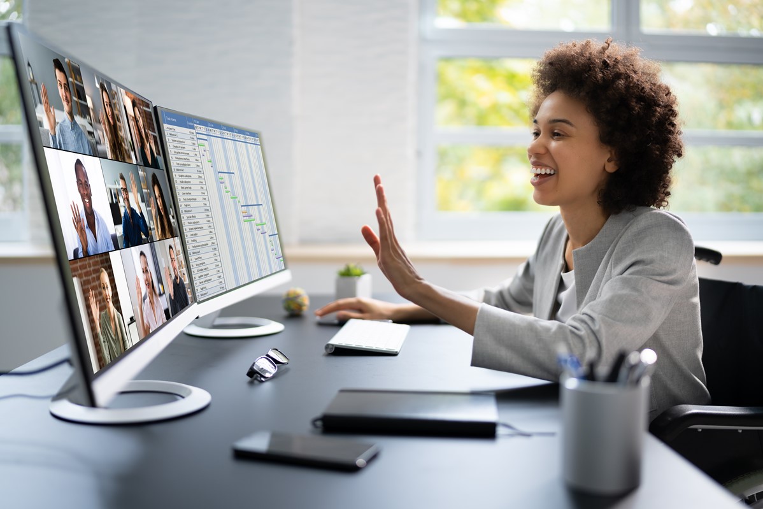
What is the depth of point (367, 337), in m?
1.422
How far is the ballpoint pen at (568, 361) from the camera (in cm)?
69.2
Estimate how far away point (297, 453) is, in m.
0.775
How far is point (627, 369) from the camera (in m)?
0.679
